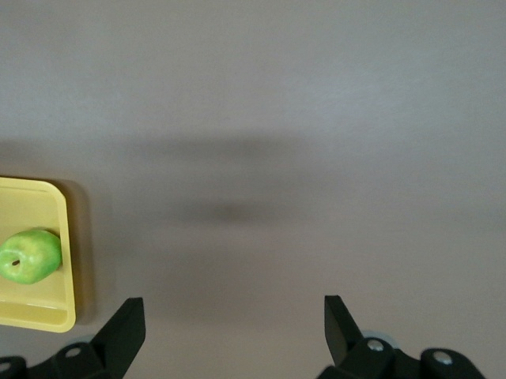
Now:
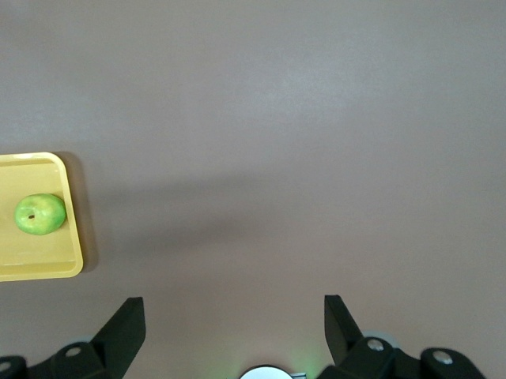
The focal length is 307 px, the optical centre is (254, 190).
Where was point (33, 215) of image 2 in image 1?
[18, 262]
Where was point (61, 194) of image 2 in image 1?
[57, 231]
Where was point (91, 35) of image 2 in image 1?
[115, 35]
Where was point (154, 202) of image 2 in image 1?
[171, 259]
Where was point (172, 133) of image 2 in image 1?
[205, 179]
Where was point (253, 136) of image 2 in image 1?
[313, 199]
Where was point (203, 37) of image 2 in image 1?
[265, 55]
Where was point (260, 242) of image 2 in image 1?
[299, 331]
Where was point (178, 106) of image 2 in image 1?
[217, 145]
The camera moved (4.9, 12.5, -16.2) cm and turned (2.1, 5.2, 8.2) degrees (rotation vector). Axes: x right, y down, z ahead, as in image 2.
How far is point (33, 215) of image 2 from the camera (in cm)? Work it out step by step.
Match in image 1: (18, 262)
Lens distortion: small
With the camera's turn undone = (18, 262) rotated by (-2.1, -5.2, -8.2) degrees = (-18, 318)
Parallax in y = 318 − 215 = 103 px
Pixels from centre = 318 − 190 = 128 px
Depth = (focal length × move down − pixels from centre × move ahead) ÷ parallax = (307 × 12.5 − 128 × (-16.2)) ÷ 103 = (3837.5 − (-2073.6)) ÷ 103 = 5911.1 ÷ 103 = 57.4 cm
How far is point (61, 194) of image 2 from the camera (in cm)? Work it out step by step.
Match in image 1: (57, 231)
Lens distortion: small
With the camera's turn undone = (57, 231) rotated by (-2.1, -5.2, -8.2) degrees = (23, 277)
Parallax in y = 277 − 194 = 83 px
Pixels from centre = 277 − 190 = 87 px
Depth = (focal length × move down − pixels from centre × move ahead) ÷ parallax = (307 × 12.5 − 87 × (-16.2)) ÷ 83 = (3837.5 − (-1409.4)) ÷ 83 = 5246.9 ÷ 83 = 63.2 cm
